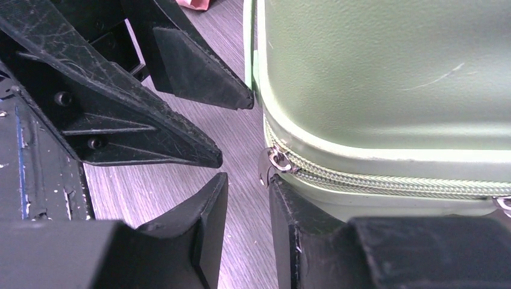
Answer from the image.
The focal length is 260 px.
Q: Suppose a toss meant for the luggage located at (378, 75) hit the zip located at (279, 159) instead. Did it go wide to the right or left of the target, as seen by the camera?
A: Left
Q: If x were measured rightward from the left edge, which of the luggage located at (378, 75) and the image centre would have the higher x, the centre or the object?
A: The object
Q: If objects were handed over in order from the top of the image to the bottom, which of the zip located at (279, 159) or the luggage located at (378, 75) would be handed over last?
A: The zip
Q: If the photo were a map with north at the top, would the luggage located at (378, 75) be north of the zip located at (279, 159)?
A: Yes
